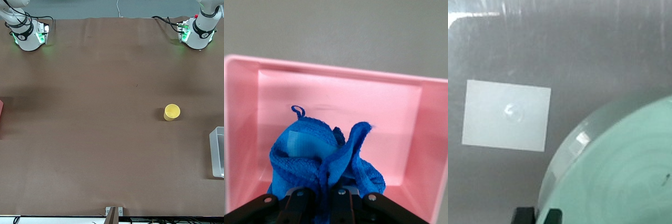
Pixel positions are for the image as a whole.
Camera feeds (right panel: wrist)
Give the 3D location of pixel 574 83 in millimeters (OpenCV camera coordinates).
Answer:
(8, -16, 233)

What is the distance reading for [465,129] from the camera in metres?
0.234

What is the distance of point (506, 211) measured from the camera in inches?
9.61

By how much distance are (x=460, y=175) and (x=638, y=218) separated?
9.9 centimetres

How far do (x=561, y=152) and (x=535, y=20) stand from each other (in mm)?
90

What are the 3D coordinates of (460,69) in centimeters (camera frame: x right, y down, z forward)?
(-5.3, -2.3, 22.8)

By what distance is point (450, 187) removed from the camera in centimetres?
23.9

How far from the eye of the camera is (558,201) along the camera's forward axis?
0.190 m

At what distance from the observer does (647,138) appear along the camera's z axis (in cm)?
19.4

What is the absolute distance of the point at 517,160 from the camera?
0.784 ft

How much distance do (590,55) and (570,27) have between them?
0.019 meters

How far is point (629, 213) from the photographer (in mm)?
200

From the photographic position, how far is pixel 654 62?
0.235 metres

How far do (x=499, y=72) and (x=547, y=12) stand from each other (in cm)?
4.1

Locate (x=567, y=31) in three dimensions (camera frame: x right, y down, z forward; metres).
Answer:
(0.004, -0.043, 0.228)

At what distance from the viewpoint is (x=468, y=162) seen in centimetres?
23.7

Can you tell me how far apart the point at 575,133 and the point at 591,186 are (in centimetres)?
3.8
